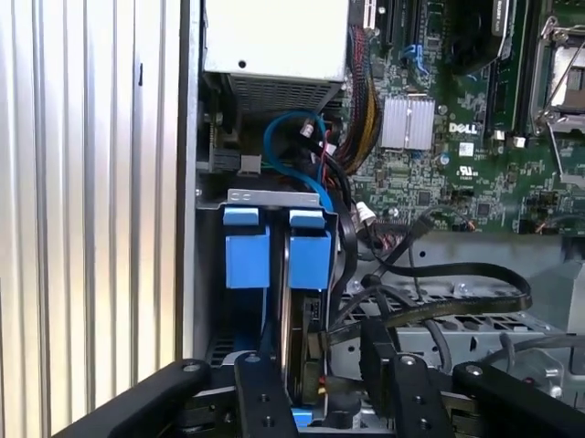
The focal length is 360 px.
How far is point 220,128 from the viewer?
0.615ft

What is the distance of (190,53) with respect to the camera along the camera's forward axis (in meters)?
0.148

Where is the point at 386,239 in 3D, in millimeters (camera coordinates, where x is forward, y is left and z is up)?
(317, -81, -15)

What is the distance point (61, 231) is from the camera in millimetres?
310

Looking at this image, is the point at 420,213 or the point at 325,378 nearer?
the point at 325,378

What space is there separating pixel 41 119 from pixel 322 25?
26.6 centimetres

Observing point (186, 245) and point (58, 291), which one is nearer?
point (186, 245)

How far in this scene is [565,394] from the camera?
26.6cm

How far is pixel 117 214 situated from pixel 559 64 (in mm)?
411

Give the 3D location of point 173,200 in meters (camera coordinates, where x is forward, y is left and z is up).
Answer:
(0.319, 0.106, 0.020)

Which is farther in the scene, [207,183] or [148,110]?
[148,110]

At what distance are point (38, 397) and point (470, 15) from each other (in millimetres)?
479

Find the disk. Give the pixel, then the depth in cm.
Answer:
(307, 328), 18.7 cm

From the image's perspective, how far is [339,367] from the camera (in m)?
0.248

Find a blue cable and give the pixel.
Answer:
(267, 146)

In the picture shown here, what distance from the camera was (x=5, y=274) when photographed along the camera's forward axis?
0.309 meters

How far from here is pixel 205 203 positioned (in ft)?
0.565

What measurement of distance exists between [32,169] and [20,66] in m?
0.084

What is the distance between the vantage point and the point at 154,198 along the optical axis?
0.318m
